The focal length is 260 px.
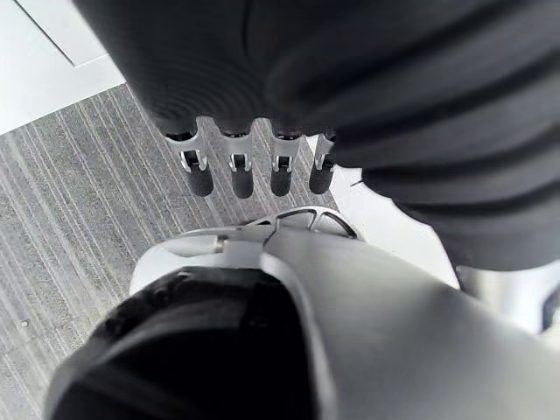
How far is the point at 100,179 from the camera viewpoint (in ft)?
1.743

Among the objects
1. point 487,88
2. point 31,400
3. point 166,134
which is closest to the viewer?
point 487,88

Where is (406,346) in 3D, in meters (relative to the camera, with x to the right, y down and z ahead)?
(0.031, 0.034, 0.070)

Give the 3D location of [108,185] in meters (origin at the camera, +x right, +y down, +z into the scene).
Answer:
(-0.364, -0.064, 0.533)

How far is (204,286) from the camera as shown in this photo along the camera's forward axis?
7.1 centimetres

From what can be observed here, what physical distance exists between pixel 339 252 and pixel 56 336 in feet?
2.199

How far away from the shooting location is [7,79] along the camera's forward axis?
43.5cm

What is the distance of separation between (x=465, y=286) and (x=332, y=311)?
103 millimetres

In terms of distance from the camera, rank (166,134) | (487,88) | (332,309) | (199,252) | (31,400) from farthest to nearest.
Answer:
(31,400), (199,252), (166,134), (332,309), (487,88)

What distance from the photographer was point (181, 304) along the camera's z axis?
6.3 cm

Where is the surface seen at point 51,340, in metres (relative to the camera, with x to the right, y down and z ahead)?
(-0.468, 0.243, 0.517)

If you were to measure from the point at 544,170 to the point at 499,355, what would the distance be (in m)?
0.056

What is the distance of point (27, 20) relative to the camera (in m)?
0.359

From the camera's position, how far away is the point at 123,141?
0.538 metres

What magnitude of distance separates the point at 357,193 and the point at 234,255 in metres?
0.488

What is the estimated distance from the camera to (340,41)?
0.054 meters

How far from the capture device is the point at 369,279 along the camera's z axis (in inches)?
3.64

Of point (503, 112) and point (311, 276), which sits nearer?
point (503, 112)

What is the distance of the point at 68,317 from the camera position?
52.2cm

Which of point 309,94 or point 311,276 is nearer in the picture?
point 309,94

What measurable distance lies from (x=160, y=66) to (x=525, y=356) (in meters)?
0.167

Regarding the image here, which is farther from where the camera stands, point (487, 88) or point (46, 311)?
point (46, 311)

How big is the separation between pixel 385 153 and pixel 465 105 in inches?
0.86
